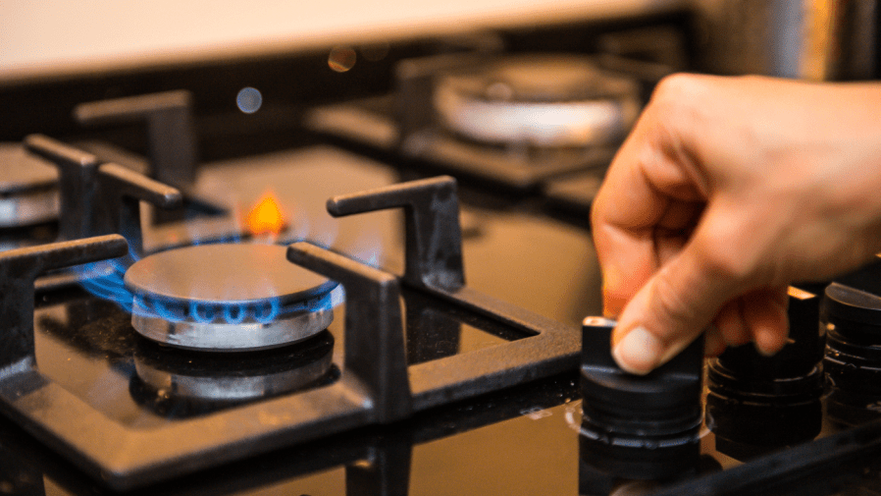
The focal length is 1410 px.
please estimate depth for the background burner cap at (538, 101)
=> Somewhere near 724 mm.
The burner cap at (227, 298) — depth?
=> Close to 431 mm.
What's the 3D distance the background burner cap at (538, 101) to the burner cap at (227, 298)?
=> The distance is about 327 mm.
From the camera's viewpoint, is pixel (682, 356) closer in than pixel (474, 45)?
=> yes
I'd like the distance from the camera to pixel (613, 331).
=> 402 mm, roughly.
